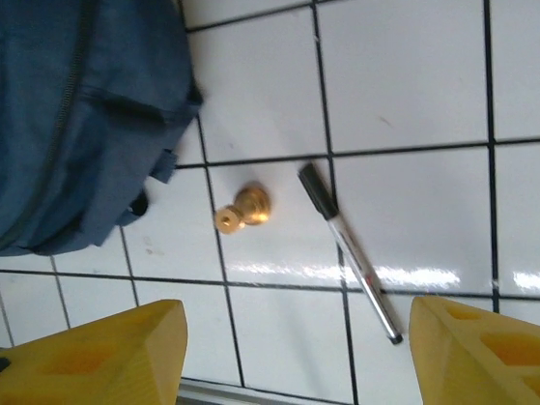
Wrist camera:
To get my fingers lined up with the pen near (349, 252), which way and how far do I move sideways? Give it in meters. Right: 0.040 meters.
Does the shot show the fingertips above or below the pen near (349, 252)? Below.
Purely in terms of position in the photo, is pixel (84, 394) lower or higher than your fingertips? Lower.
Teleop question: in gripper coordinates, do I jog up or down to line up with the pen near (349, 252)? Down.
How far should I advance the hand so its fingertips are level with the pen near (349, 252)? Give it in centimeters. 14.8 centimeters.
